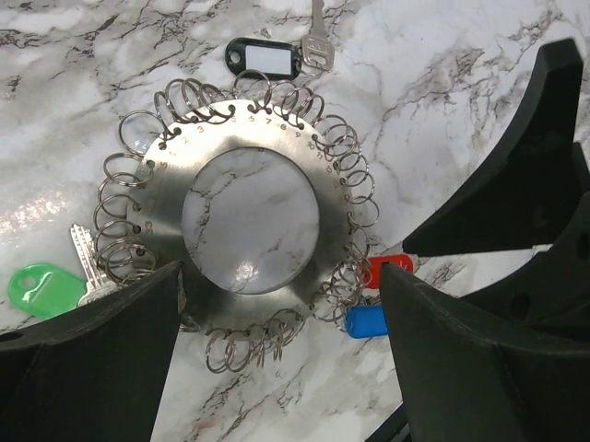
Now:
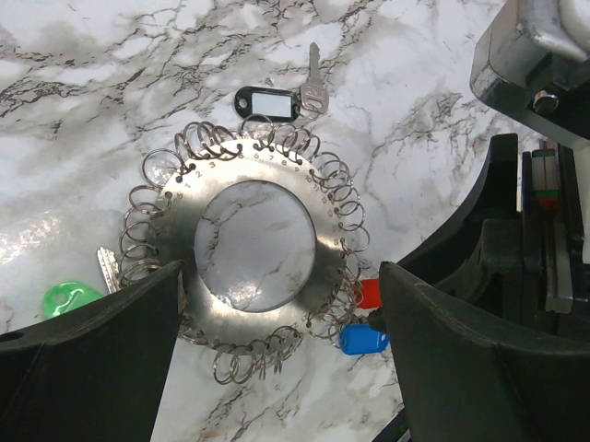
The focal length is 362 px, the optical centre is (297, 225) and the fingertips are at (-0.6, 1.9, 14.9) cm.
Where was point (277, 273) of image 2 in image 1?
[276, 251]
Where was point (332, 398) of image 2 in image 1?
[337, 383]
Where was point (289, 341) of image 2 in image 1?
[290, 325]
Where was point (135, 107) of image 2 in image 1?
[108, 61]
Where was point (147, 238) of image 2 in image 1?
[128, 214]
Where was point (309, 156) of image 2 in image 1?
[312, 119]
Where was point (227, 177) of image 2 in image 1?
[218, 143]
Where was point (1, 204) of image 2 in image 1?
out of view
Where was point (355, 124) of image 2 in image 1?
[364, 84]
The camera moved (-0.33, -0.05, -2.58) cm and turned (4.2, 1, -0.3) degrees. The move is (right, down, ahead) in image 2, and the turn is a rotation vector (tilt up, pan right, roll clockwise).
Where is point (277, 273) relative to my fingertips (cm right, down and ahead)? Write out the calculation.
Same point in image 1: (276, 251)
Lens distortion: small
Without the rotation = (276, 251) rotated by (-4.2, -1, 0.3) degrees = (269, 278)
Shift in x = 269 - 277 = -8 px, too small to triangulate
Estimated depth: about 24.5 cm
Right of the camera = (x - centre x) * depth / focal length = (277 - 297) * 24.5 / 362 = -1.4 cm
Down from the camera = (y - centre y) * depth / focal length = (273 - 225) * 24.5 / 362 = 3.2 cm
Offset = (right, down, depth) - fingertips = (-1.4, 3.2, 24.5) - (-0.6, 1.9, 14.9) = (-0.8, 1.3, 9.6) cm
Between the fingers? no
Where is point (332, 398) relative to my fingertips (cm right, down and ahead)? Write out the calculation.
Same point in image 1: (337, 383)
Lens distortion: small
Without the rotation = (337, 383) rotated by (-4.2, -1, 0.3) degrees = (331, 416)
Shift in y = 416 - 398 = 18 px
Pixels from centre = 416 - 225 = 191 px
Depth = (focal length * move down - pixels from centre * move ahead) / shift = (362 * (-0.05) - 191 * (-2.58)) / 18 = (-18.1 - (-492.78)) / 18 = 474.68 / 18 = 26.4 cm
Right of the camera = (x - centre x) * depth / focal length = (332 - 297) * 26.4 / 362 = 2.6 cm
Down from the camera = (y - centre y) * depth / focal length = (398 - 225) * 26.4 / 362 = 12.6 cm
Offset = (right, down, depth) - fingertips = (2.6, 12.6, 26.4) - (-0.6, 1.9, 14.9) = (3.2, 10.7, 11.5) cm
Between the fingers? no
